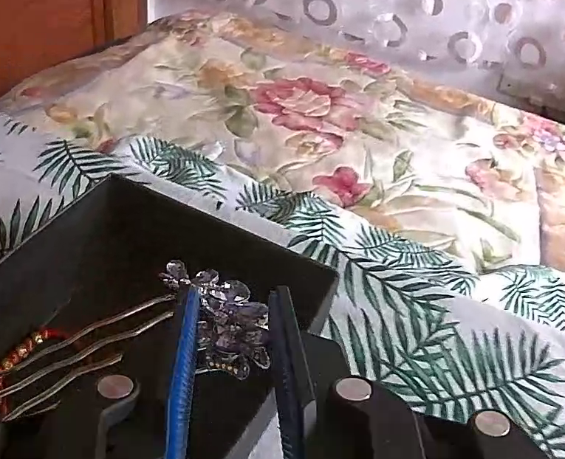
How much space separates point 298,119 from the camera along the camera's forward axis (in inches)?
37.35

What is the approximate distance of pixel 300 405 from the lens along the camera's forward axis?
8.0cm

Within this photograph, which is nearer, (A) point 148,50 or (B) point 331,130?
(B) point 331,130

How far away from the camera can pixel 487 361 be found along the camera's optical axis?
0.739 feet

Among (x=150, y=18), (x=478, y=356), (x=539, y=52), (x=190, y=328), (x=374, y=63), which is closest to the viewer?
(x=190, y=328)

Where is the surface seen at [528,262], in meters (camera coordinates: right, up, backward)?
(0.419, -0.063, -0.693)

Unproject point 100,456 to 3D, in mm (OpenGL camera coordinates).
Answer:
(-28, -37, -62)

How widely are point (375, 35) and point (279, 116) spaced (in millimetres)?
1130

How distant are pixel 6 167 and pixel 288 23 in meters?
1.86

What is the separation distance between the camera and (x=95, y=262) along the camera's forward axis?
226 mm

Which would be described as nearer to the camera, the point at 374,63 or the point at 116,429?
the point at 116,429

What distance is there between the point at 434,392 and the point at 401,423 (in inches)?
6.14

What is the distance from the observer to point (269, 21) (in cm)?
193.7

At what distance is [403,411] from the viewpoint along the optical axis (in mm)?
76

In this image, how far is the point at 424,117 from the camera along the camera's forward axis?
1041 millimetres

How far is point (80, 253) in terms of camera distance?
0.21 meters

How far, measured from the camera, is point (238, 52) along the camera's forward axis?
1156 mm

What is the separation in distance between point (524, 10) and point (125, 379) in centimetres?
195.3

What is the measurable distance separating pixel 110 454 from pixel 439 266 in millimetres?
638

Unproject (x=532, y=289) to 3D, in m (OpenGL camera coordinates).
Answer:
(0.380, -0.097, -0.612)

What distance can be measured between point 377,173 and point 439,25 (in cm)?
122.0

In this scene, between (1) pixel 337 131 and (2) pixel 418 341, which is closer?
(2) pixel 418 341

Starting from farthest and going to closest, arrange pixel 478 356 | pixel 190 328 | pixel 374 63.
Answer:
pixel 374 63, pixel 478 356, pixel 190 328
